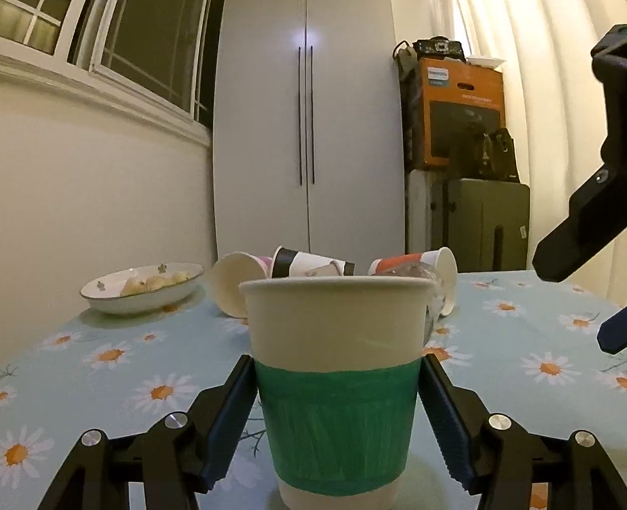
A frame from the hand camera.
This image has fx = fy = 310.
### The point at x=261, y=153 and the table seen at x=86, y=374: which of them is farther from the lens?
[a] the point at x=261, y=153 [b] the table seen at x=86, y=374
[a] the point at x=261, y=153

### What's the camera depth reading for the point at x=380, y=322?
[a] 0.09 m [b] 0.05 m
[a] 0.09 m

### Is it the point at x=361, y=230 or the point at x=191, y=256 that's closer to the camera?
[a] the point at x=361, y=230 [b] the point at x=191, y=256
[b] the point at x=191, y=256

